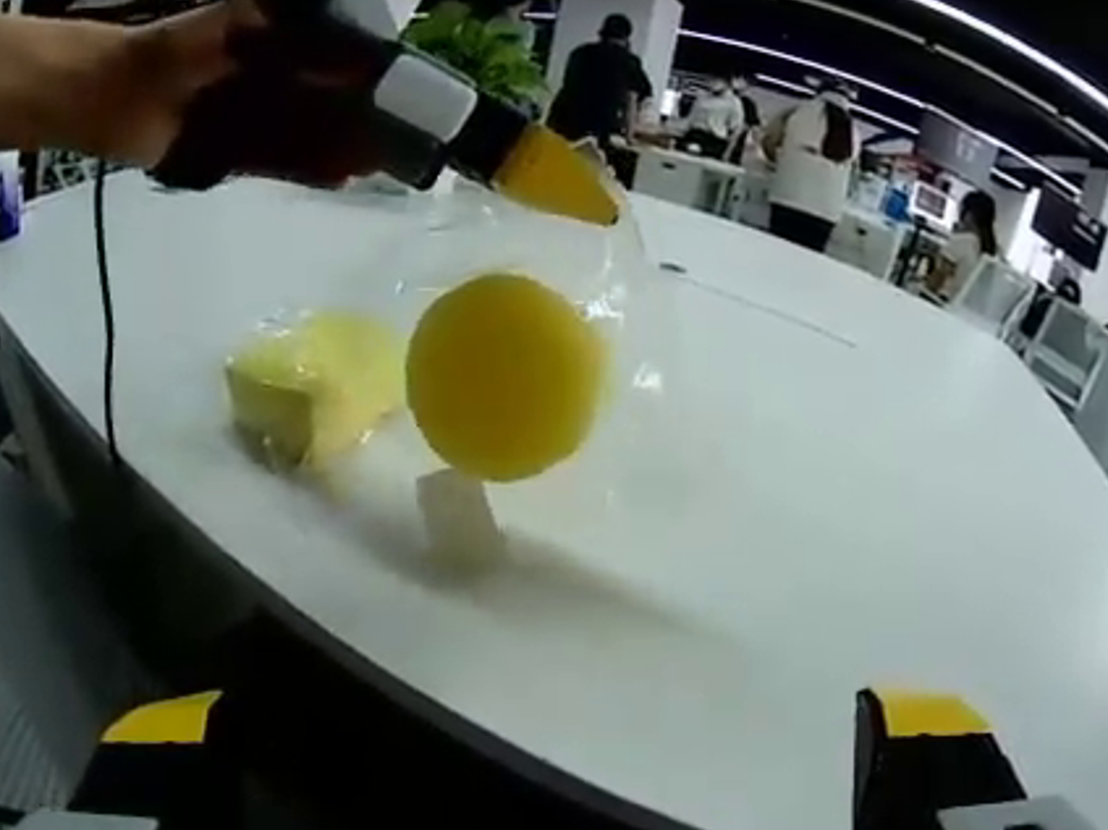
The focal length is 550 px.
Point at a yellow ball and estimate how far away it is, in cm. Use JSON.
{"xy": [506, 375], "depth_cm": 20.3}
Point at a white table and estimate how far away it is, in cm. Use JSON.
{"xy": [884, 548], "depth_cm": 27.9}
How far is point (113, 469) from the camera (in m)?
0.242
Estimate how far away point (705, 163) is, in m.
2.867
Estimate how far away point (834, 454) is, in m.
0.352
